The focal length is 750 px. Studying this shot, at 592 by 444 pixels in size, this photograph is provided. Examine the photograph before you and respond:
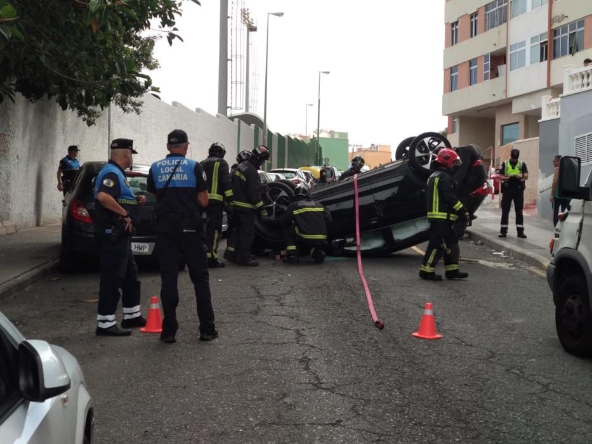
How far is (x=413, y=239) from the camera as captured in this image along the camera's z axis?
12.7 metres

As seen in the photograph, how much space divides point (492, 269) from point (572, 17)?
27522 mm

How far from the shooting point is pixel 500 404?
197 inches

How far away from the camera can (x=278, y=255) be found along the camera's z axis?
13.1 metres

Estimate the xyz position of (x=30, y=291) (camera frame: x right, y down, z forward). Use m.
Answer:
(-3.39, 0.89, 9.58)

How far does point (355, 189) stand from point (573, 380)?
24.3 feet

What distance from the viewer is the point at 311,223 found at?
12.1 m

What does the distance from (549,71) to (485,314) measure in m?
32.0

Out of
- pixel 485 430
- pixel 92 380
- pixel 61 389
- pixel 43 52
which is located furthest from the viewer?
pixel 43 52

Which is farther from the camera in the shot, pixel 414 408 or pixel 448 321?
pixel 448 321

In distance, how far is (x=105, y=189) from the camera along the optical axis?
700 cm

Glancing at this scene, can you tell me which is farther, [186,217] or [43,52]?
[43,52]

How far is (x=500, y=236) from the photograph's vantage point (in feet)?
54.2

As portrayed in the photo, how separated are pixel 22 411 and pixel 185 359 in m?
3.93

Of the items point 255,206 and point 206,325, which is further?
point 255,206

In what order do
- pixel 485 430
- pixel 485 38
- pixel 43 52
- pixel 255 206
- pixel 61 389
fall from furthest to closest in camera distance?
pixel 485 38 → pixel 255 206 → pixel 43 52 → pixel 485 430 → pixel 61 389

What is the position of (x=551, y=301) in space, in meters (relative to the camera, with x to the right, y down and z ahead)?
(3.17, 0.99, 9.32)

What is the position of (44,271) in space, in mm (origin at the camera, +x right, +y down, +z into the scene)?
(-3595, 711, 10719)

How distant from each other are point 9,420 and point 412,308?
666 cm

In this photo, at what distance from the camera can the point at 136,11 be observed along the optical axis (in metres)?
8.80

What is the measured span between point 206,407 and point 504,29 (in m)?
40.9

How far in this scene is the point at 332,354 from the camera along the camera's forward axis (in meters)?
6.34

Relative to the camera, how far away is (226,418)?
4699 millimetres
